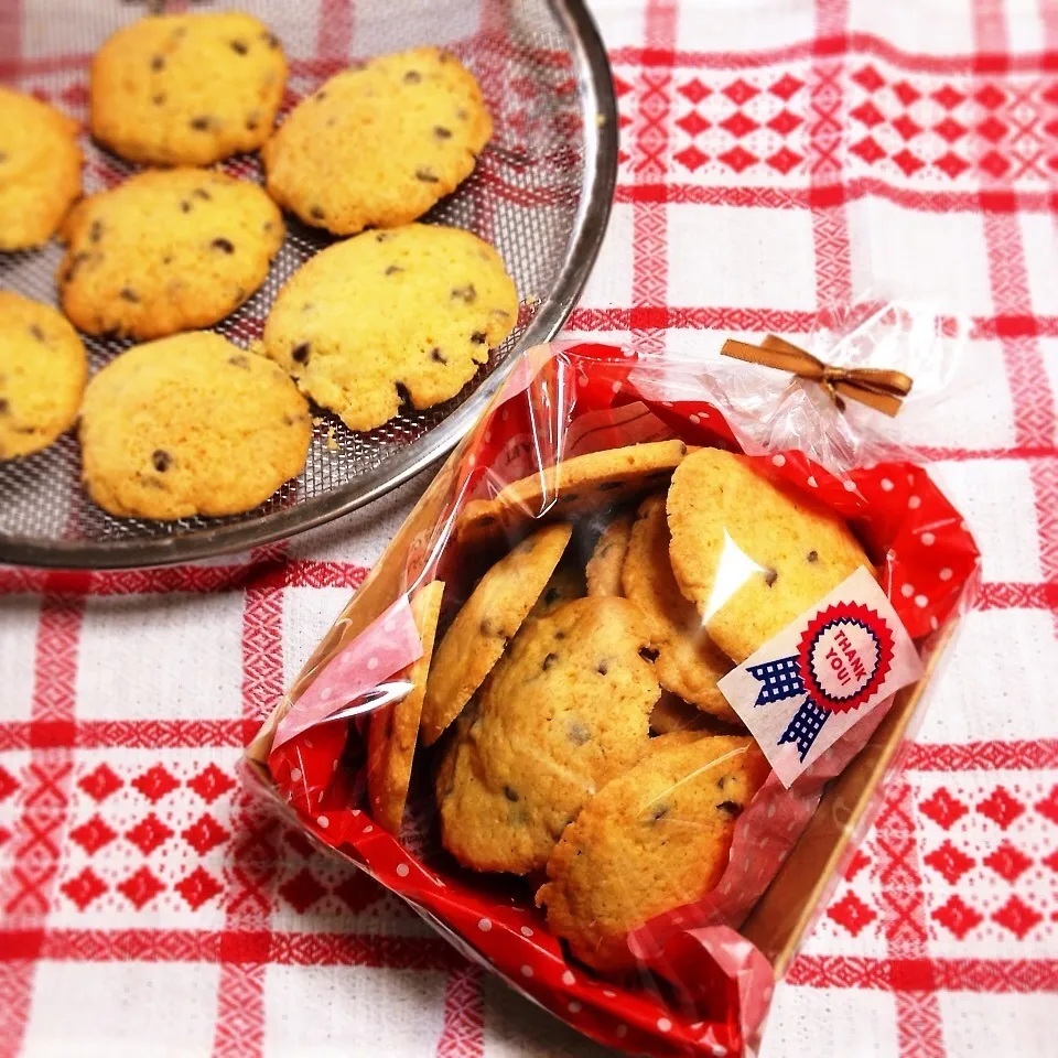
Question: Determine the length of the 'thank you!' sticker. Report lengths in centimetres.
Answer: 4

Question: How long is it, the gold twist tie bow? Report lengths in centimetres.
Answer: 5

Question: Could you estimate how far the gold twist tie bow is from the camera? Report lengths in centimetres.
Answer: 43

